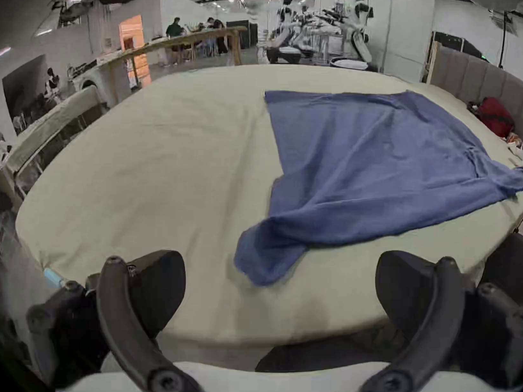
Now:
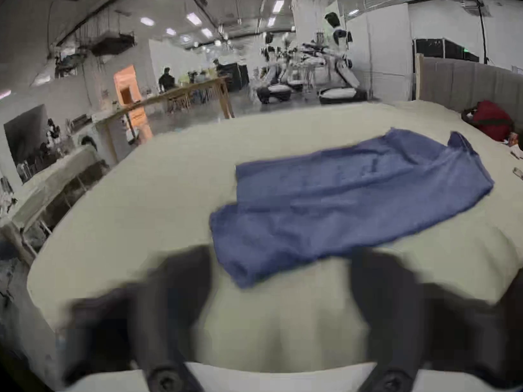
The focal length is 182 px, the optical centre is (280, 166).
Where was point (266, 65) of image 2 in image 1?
[279, 26]
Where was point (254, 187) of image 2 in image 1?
[285, 109]
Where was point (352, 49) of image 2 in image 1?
[370, 26]
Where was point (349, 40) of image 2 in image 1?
[370, 15]
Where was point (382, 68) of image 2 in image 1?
[397, 50]
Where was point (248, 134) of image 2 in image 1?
[268, 76]
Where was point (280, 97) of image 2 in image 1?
[290, 59]
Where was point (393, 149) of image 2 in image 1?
[406, 107]
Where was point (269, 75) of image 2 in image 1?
[281, 36]
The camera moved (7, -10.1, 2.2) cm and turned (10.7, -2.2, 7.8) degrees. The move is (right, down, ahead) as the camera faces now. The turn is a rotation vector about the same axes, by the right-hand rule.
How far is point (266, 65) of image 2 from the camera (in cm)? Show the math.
In image 1: (279, 26)
Lens distortion: too large to triangulate
Estimated depth ~ 342.2 cm
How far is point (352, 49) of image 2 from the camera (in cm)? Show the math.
In image 1: (370, 26)
Lens distortion: too large to triangulate
Estimated depth ~ 318.2 cm
